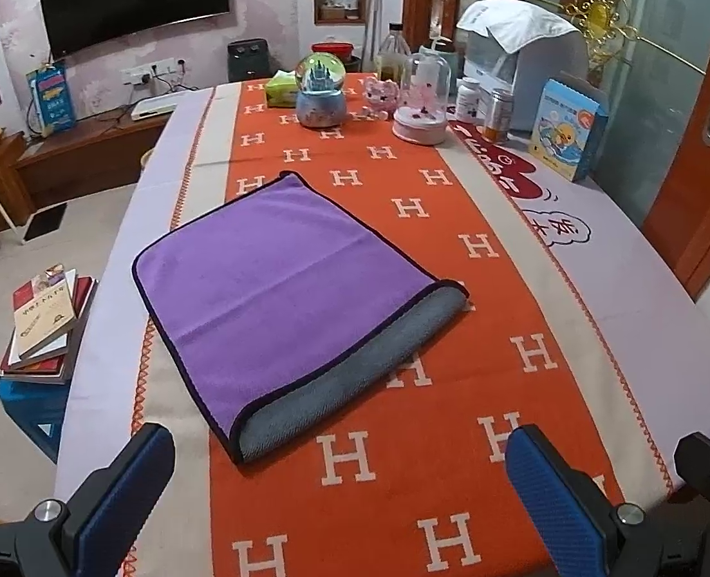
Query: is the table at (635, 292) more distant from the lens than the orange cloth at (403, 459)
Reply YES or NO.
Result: YES.
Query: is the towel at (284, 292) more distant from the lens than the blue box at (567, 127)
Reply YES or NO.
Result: NO.
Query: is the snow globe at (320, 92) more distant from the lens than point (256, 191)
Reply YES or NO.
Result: YES.
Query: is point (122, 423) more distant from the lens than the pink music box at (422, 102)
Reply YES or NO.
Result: NO.
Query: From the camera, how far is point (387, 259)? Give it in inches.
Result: Approx. 19.1 inches.
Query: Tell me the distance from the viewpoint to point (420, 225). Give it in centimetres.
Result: Approx. 54.4 centimetres.
